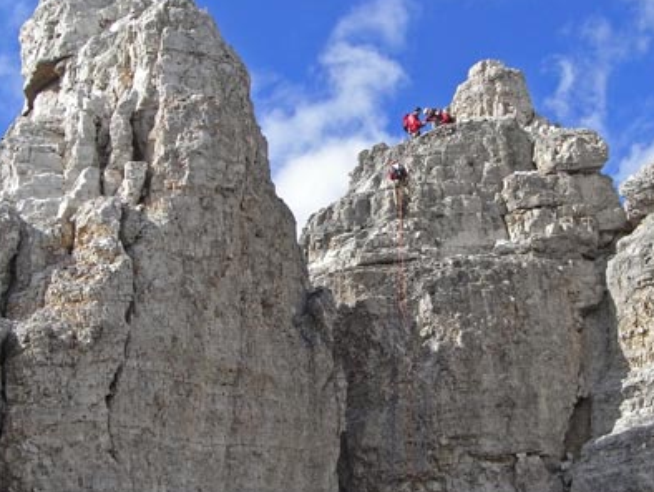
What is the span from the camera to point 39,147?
24860 millimetres

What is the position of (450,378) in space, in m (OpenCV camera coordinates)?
(2.53, 2.71, 28.83)

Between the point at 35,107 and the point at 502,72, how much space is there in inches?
466

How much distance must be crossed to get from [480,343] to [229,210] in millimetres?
7402

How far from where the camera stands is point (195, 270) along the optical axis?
23176 mm

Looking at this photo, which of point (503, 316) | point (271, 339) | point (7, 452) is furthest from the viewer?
point (503, 316)

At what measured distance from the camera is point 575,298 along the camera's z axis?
3018cm

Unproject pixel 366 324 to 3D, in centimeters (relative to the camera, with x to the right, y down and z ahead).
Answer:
(81, 164, 2944)

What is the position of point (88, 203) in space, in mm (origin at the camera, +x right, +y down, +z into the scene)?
(-3843, -679, 23142)

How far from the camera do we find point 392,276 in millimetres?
29889

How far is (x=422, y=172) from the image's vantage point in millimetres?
31834

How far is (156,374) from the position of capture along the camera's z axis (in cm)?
2217

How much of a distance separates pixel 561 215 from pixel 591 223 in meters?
0.68

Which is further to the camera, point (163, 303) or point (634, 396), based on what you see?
point (634, 396)

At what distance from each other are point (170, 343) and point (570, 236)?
11.4 metres

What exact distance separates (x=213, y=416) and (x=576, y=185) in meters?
11.8

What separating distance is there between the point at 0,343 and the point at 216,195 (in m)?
4.61

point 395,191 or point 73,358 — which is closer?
point 73,358

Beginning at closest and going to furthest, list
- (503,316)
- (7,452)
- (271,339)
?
1. (7,452)
2. (271,339)
3. (503,316)

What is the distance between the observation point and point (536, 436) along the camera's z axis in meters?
28.7

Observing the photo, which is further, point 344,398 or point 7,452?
point 344,398

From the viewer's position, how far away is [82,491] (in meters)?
20.8

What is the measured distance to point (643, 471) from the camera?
27.0 m
